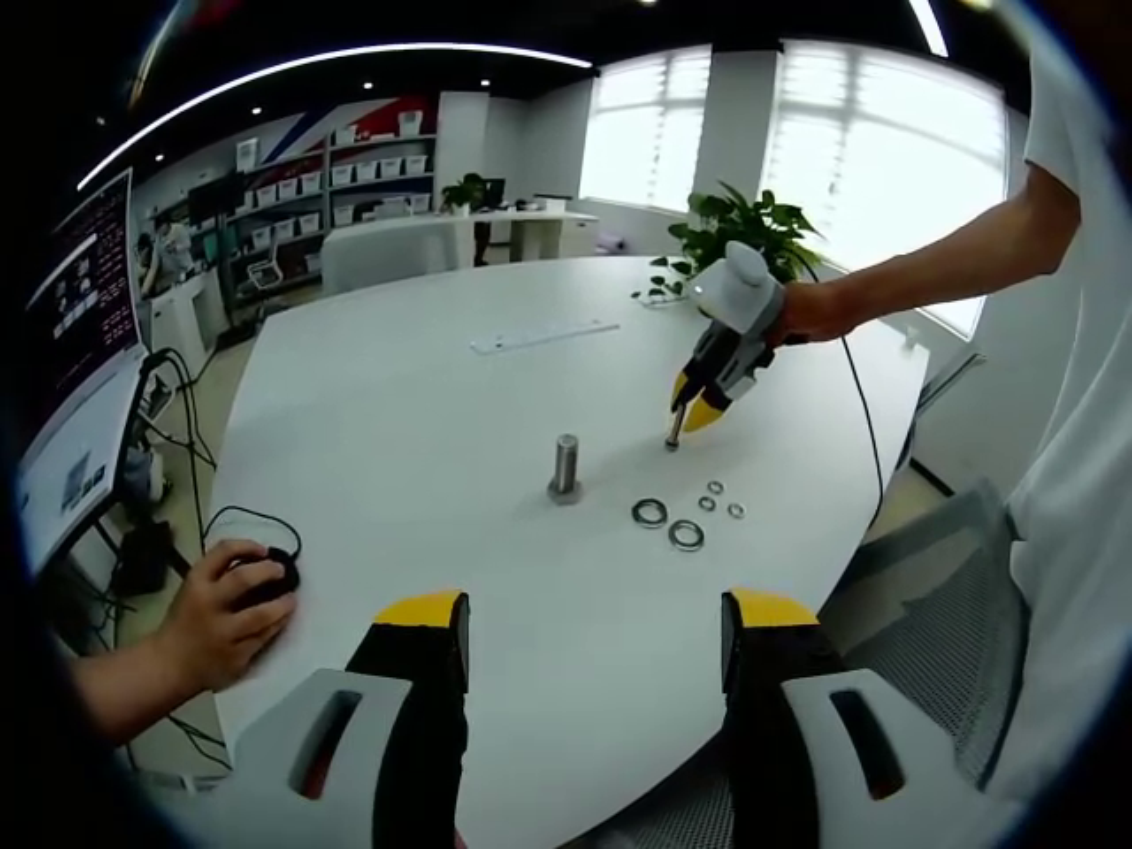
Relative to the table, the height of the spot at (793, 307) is 203 mm.
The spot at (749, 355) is 143 mm above the table.
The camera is 275 mm above the table.
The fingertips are 159 mm off the table.
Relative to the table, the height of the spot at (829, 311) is 212 mm.
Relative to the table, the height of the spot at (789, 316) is 194 mm.
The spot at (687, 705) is 0 mm above the table.
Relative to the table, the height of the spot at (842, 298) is 229 mm.
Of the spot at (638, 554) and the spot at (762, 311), the spot at (762, 311) is higher.
